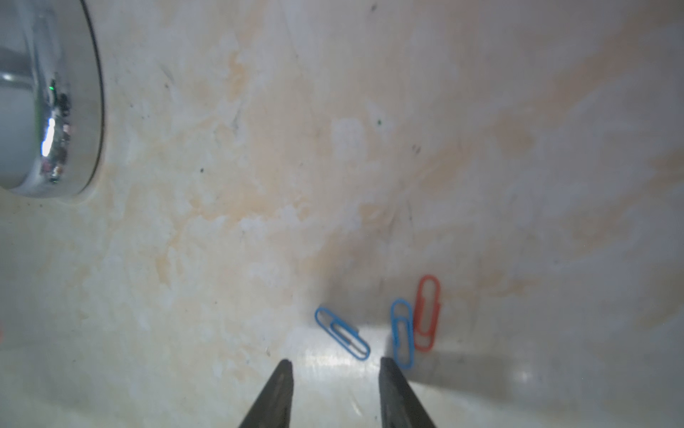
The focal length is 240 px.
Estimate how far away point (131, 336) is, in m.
0.177
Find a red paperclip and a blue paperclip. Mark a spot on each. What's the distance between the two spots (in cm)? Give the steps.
Red paperclip: at (426, 278), depth ~ 8.4 cm
Blue paperclip: at (400, 318), depth ~ 8.9 cm
Difference across the image ~ 1.7 cm
Depth difference = 8.9 - 8.4 = 0.5 cm
Straight-line distance = sqrt(difference across the image**2 + depth difference**2) = sqrt(1.7**2 + 0.5**2) = 1.8 cm
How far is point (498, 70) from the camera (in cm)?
6.6
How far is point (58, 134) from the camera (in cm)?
12.4
